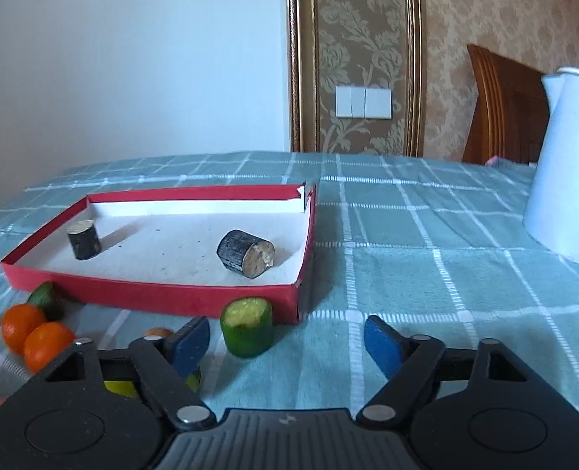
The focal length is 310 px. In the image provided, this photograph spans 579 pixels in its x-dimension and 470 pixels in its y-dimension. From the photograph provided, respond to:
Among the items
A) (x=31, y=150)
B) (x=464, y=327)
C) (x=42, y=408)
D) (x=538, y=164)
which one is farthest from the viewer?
(x=31, y=150)

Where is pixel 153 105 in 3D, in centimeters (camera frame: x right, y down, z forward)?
(-40.5, -39.0, 83.0)

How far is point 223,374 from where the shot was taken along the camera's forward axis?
18.0cm

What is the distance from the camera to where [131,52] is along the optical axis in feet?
2.43

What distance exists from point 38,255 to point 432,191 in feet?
1.81

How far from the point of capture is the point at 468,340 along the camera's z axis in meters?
0.19

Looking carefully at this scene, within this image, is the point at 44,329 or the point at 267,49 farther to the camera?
the point at 267,49

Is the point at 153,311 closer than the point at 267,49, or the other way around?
the point at 153,311

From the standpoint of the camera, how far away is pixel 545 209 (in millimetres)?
299

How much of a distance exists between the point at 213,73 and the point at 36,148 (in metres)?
0.67

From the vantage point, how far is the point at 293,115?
821 mm

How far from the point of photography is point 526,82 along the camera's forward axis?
2.790 feet

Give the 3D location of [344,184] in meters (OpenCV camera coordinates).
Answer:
(0.083, -0.078, 0.475)

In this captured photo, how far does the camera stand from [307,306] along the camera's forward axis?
23.5cm

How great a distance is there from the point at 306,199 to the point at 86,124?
0.85 m

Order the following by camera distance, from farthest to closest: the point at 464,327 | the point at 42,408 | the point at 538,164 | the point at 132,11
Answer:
1. the point at 132,11
2. the point at 538,164
3. the point at 464,327
4. the point at 42,408

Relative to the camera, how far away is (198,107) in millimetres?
855

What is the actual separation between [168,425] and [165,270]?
24.2 centimetres

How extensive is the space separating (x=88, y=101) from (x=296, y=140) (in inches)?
26.29

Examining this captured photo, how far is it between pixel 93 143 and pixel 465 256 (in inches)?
40.47

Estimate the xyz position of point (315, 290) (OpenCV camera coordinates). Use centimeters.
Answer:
(2.1, 4.4, 25.2)

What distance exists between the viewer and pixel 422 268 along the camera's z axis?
27.5cm

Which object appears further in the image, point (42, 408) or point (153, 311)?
point (153, 311)
